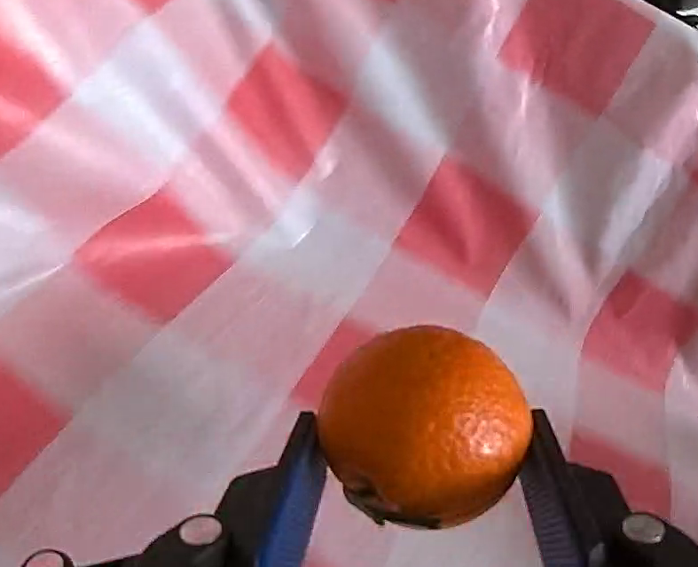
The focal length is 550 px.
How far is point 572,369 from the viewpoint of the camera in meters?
0.25

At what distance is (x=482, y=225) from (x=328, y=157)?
0.282 ft

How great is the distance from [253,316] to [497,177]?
0.13 meters

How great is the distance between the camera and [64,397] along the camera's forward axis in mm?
168

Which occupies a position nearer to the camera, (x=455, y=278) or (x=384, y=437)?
(x=384, y=437)

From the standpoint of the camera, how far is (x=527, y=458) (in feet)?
0.33

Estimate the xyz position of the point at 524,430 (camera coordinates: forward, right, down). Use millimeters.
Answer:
(100, 34, 29)

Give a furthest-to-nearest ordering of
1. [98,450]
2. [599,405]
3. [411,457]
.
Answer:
1. [599,405]
2. [98,450]
3. [411,457]

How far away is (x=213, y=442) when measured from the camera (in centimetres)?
17.4

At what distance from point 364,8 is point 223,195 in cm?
11.3

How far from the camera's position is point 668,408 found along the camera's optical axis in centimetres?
24.9

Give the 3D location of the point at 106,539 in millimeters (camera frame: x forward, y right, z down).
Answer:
(136, -73, 73)

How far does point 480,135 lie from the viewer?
0.825 ft

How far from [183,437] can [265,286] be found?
0.09 m

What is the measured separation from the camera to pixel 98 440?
160 mm

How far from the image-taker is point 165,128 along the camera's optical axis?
225 millimetres

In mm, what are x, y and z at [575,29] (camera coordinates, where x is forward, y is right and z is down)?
(212, 98, -116)

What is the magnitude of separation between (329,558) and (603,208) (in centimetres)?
20.2

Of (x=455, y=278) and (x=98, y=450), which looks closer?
(x=98, y=450)

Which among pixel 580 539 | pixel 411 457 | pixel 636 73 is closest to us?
pixel 580 539

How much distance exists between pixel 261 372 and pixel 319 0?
7.12 inches

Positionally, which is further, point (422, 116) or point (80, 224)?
point (422, 116)

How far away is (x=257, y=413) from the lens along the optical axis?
0.619 feet
